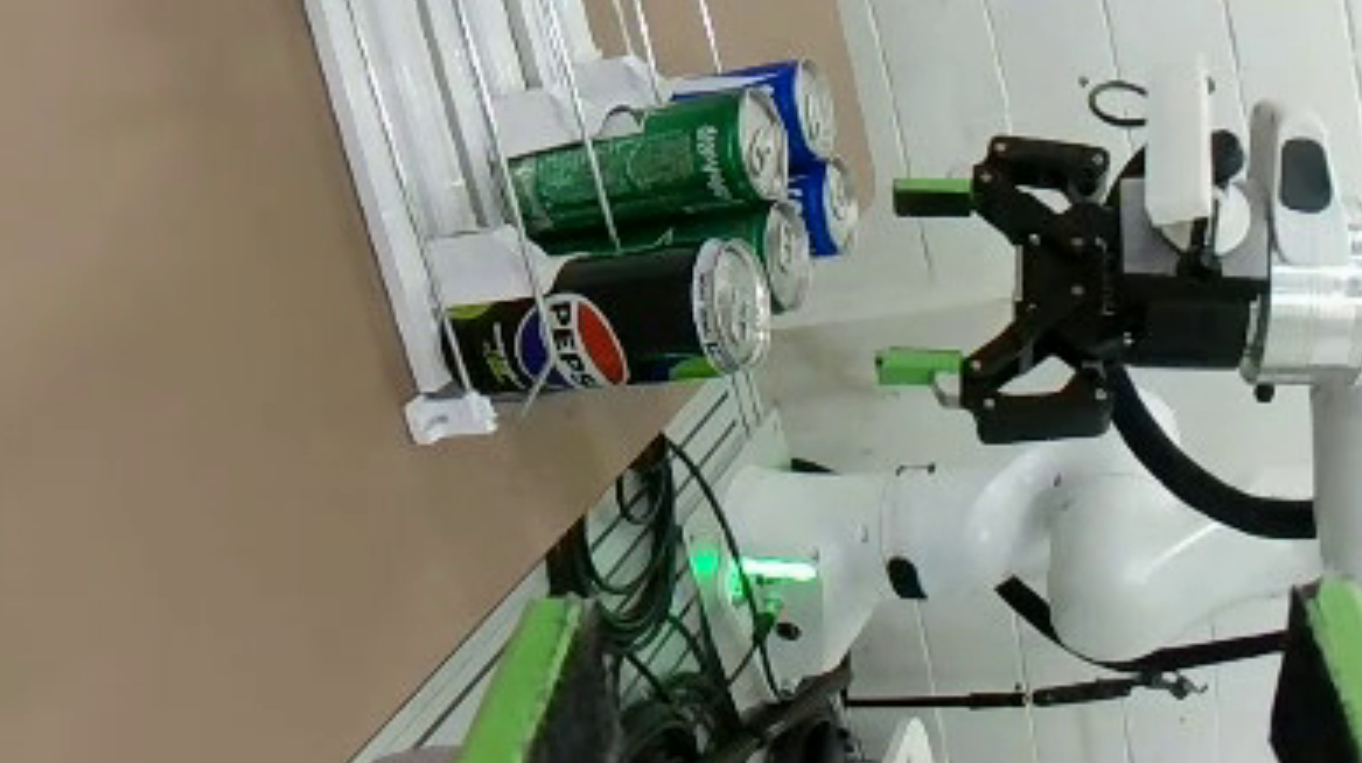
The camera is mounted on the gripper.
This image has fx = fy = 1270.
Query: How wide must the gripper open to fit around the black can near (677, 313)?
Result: 5.0 cm
